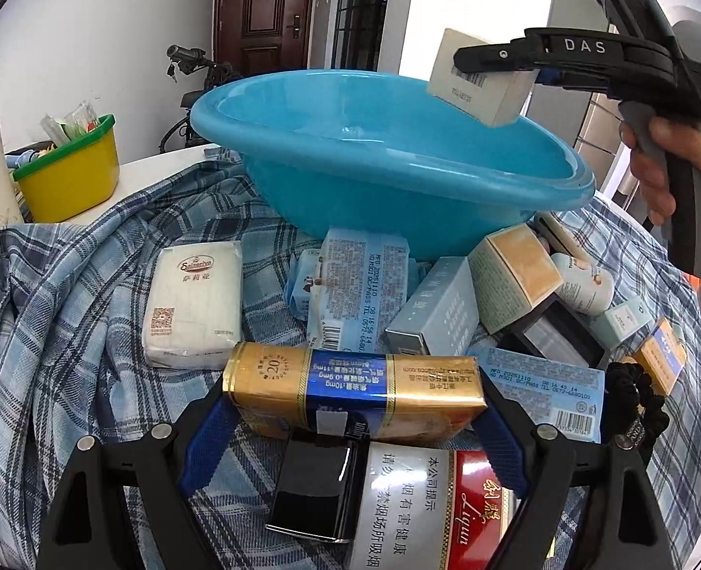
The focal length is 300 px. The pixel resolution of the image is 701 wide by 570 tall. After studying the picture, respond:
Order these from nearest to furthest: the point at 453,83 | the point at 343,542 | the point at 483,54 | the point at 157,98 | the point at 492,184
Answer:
the point at 343,542, the point at 492,184, the point at 483,54, the point at 453,83, the point at 157,98

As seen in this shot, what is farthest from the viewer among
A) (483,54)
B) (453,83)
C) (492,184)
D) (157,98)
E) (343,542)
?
(157,98)

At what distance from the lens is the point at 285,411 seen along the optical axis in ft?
0.292

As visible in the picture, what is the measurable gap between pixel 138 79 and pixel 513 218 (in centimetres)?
157.0

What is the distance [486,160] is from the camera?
31.4 centimetres

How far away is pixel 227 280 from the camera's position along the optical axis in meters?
0.156

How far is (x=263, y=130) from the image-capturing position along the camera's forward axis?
0.119m

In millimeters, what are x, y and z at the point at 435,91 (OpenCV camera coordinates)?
(61, -141, 179)

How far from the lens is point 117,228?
0.517ft

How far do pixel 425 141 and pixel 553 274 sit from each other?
0.872 feet

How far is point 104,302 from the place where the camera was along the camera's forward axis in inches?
5.60

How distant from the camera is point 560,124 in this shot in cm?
126.0

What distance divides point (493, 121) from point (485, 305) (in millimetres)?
123

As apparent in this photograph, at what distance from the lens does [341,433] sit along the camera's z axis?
100 mm

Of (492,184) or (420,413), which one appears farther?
(492,184)

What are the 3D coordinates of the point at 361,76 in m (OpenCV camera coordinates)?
(0.014, -0.275, 0.328)

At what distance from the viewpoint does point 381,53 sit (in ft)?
4.339

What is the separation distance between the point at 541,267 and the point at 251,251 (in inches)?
7.72

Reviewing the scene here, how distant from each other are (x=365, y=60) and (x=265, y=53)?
1994 millimetres

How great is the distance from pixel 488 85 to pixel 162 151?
924 mm

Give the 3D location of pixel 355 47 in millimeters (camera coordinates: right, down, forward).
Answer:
(32, -2003, 1949)

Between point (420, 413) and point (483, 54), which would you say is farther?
point (483, 54)
